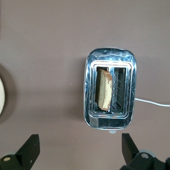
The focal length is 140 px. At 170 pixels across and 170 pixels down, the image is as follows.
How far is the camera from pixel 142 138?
602 mm

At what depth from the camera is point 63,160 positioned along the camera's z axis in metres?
0.622

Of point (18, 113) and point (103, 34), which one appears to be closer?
point (103, 34)

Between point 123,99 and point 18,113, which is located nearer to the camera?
point 123,99

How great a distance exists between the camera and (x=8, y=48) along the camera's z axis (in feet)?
1.918

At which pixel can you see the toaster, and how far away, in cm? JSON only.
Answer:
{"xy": [110, 117], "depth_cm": 41.7}

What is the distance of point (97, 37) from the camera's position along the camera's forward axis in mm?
569

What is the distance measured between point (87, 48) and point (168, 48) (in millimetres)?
333

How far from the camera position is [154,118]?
0.592 meters

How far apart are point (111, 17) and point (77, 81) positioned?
292 millimetres

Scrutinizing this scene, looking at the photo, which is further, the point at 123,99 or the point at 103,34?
the point at 103,34

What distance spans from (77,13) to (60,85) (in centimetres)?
30.0

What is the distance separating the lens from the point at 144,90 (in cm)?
58.3

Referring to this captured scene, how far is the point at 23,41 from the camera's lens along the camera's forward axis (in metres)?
0.579

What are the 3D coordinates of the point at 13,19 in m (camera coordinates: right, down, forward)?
(-0.291, -0.266, 0.573)

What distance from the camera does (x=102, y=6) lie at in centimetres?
55.7

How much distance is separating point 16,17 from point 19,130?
474 mm

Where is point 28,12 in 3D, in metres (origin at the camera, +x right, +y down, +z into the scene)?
(-0.228, -0.292, 0.569)
